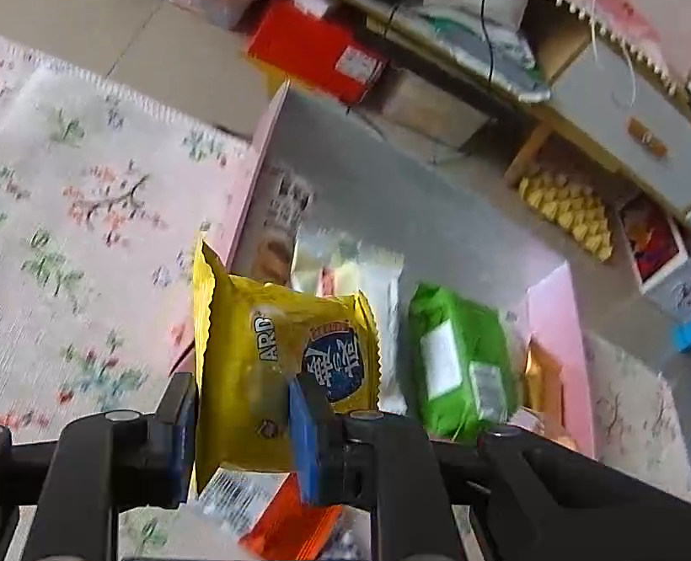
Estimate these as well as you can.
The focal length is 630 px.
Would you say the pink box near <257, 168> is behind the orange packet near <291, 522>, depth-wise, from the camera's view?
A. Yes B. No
A. Yes
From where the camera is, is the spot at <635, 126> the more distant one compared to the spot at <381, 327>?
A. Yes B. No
A. Yes
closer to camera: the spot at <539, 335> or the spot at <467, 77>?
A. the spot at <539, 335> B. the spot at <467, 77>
A. the spot at <539, 335>
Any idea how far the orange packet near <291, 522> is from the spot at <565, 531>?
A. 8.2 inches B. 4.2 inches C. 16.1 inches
A. 8.2 inches
